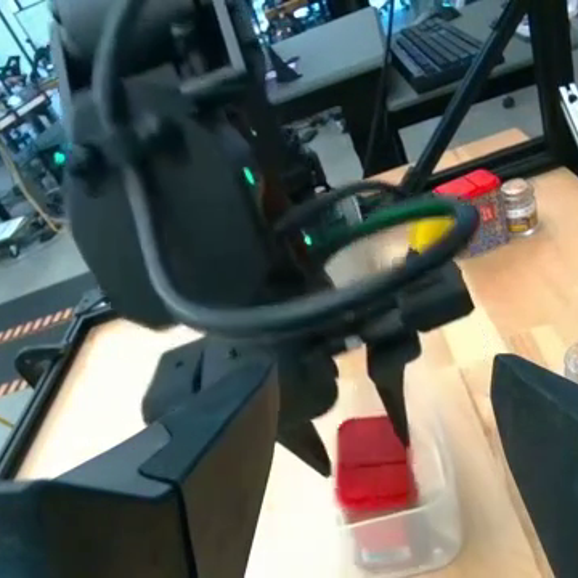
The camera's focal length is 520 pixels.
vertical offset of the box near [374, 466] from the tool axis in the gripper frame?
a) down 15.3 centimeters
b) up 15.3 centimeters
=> a)
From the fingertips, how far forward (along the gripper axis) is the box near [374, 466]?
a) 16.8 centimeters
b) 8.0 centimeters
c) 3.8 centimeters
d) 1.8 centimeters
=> a)
